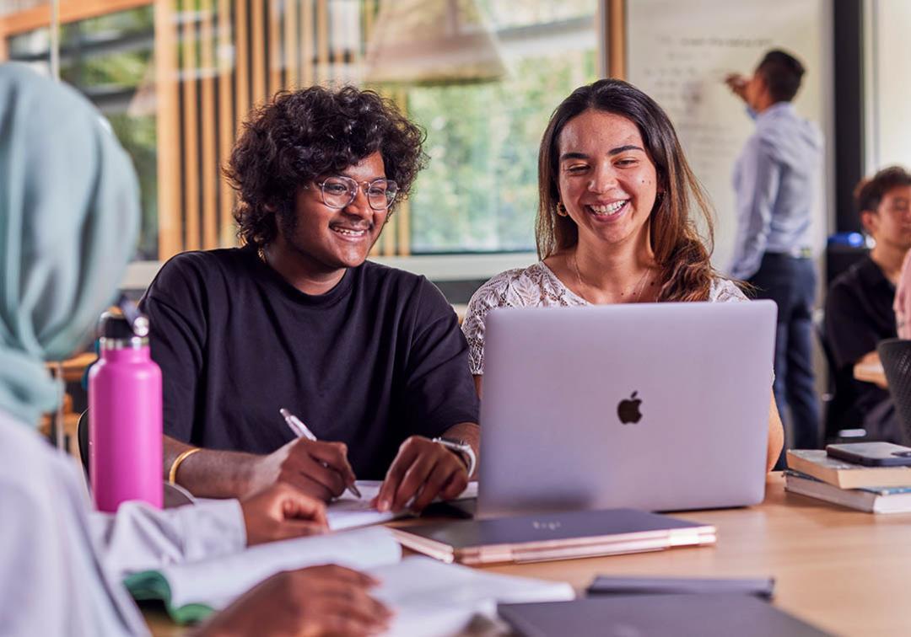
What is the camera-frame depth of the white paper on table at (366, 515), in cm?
151.4
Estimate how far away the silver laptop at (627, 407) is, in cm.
147.4
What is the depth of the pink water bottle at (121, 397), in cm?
127.8
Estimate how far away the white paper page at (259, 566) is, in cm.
116.5
